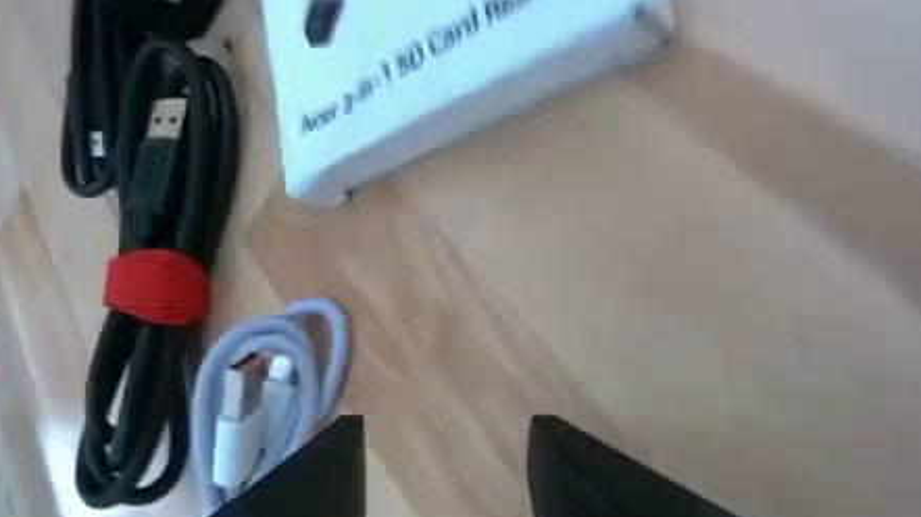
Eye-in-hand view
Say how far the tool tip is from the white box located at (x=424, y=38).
7.7cm
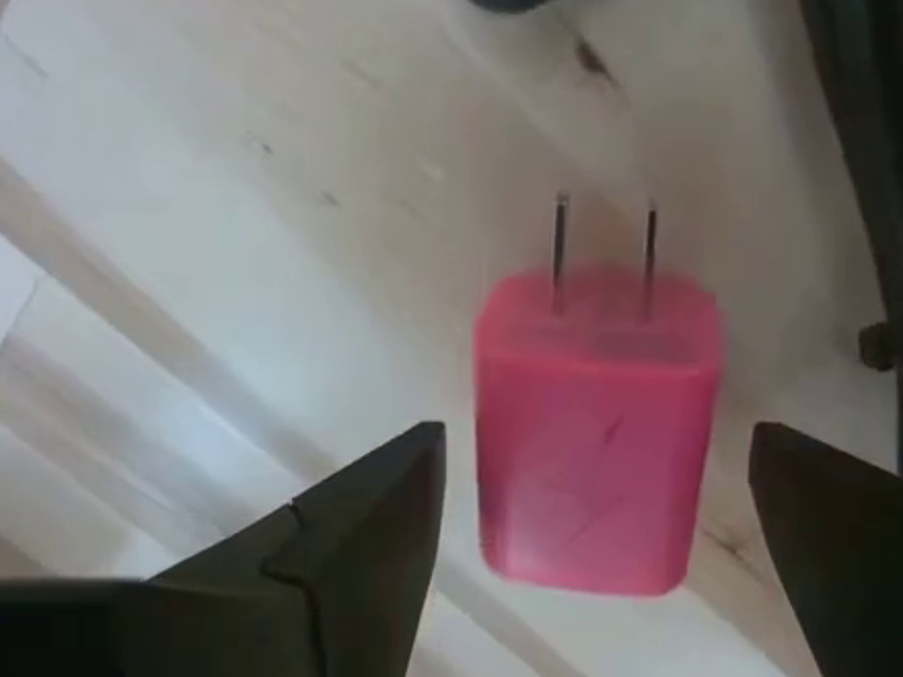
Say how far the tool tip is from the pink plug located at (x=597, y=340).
2.5cm
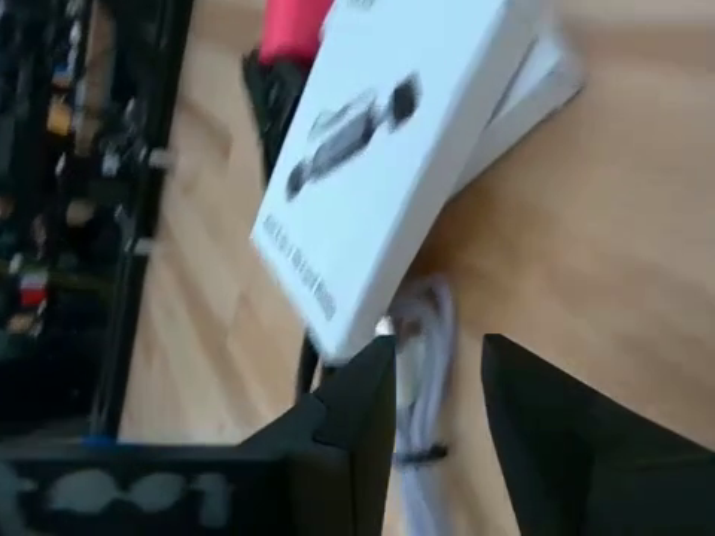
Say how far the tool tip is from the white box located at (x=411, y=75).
8.3cm
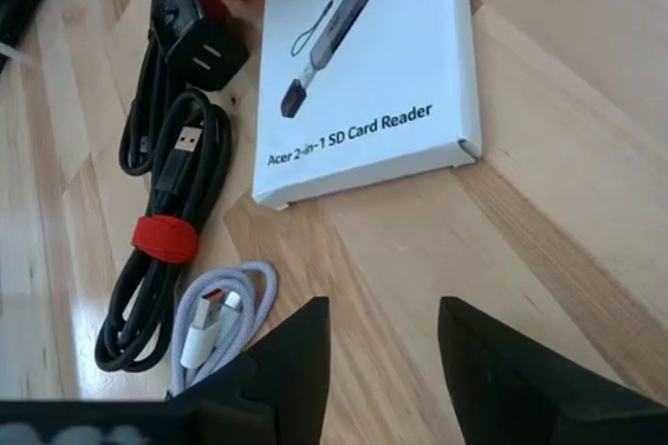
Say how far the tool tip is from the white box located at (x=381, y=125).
6.4cm
